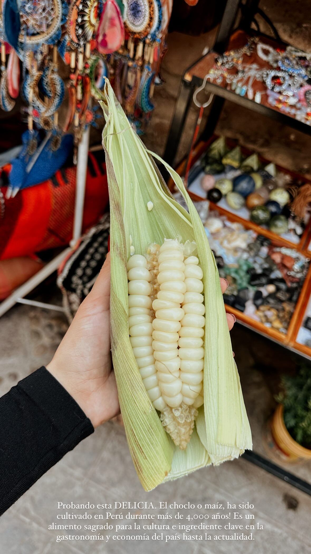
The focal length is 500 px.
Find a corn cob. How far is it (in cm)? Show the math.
Pixel: (142, 292)
Edges: (109, 84), (195, 469)
Size in pixels = √((195 − 109)² + (469 − 84)²) = 394 px
Actual size ≈ 27.5 cm
Depth = focal length × actual size ÷ size in pixels = 500 × 27.5 ÷ 394 = 34.9 cm
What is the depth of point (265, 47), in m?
0.504
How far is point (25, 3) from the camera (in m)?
0.390
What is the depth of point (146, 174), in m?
0.377
